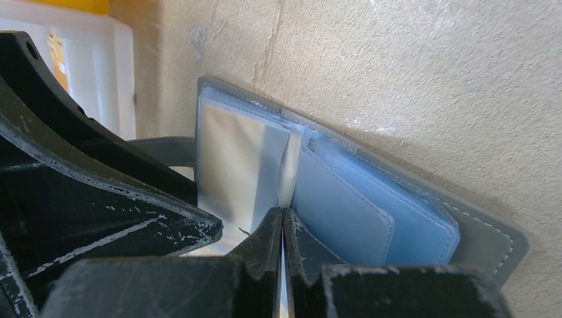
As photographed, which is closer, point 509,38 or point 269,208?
point 509,38

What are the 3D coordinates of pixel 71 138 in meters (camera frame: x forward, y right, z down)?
(0.138, -0.096, -0.009)

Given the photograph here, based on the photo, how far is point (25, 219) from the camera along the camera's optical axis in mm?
110

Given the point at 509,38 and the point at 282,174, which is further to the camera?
the point at 282,174

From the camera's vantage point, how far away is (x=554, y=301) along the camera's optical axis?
3.49 inches

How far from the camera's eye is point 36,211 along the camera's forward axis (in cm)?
11.1

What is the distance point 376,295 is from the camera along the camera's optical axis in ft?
0.099

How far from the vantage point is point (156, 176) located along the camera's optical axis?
0.525 ft

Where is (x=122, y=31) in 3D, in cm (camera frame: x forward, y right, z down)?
(19.9, -10.4, -8.4)

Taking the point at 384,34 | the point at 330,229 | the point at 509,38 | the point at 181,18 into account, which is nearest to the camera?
the point at 509,38

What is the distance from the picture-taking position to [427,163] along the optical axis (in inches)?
4.07

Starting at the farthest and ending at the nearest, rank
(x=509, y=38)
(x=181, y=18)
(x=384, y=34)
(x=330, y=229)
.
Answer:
1. (x=181, y=18)
2. (x=330, y=229)
3. (x=384, y=34)
4. (x=509, y=38)

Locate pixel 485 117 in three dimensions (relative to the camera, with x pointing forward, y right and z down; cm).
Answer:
(8.9, 6.2, -1.3)

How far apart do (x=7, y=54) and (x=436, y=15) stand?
15.9 cm

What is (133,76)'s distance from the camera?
22.4 cm

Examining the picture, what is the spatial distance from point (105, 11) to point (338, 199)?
16.3 cm

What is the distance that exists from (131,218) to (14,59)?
0.078 meters

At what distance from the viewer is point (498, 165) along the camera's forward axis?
0.090m

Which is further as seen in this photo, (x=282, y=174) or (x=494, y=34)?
(x=282, y=174)

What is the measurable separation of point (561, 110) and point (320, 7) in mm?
84

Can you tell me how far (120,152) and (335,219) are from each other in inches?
4.27

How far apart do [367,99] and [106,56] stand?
0.156m

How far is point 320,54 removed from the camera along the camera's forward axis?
120 mm
